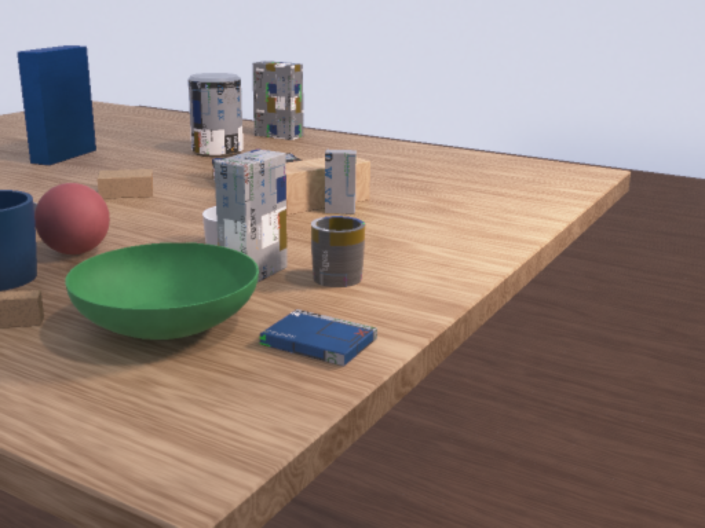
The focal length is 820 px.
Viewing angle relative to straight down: 70°
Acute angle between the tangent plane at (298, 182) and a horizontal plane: 90°
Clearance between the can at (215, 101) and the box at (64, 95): 13.8 centimeters
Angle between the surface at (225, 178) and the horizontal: 90°
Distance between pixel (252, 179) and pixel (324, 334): 15.9 centimeters
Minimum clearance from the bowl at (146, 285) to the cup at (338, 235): 6.9 centimeters
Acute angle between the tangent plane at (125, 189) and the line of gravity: 0°
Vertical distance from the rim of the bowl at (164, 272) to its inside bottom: 3.7 centimeters
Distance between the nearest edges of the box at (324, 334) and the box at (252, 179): 7.9 centimeters
